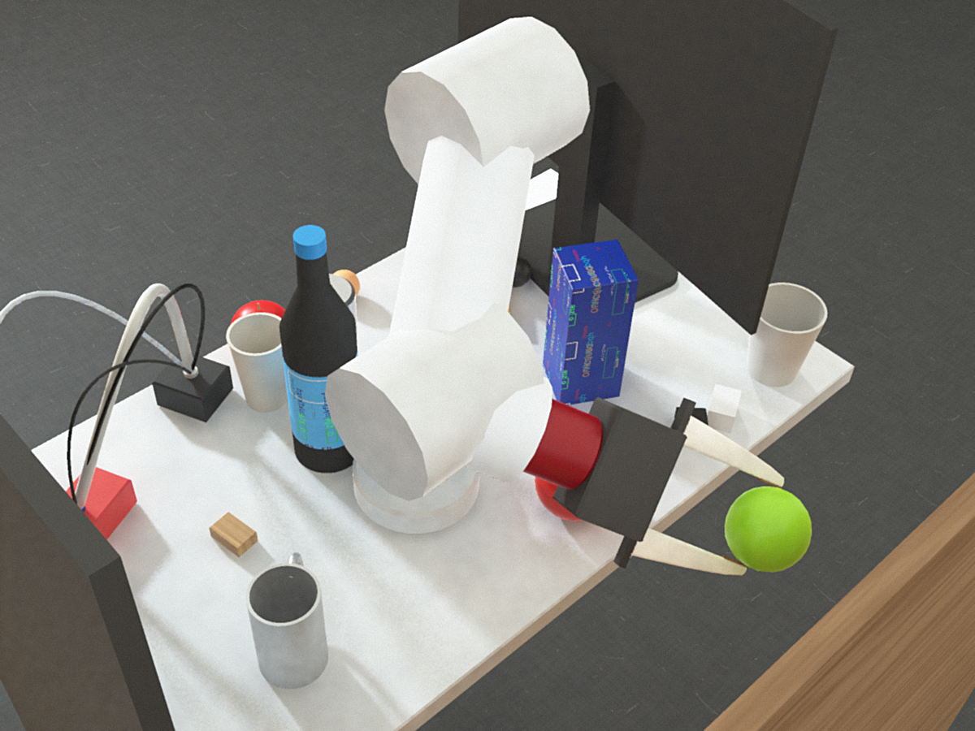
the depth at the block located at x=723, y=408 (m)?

1.35m

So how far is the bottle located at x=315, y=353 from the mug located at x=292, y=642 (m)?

0.28m

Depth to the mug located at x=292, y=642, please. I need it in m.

1.06m

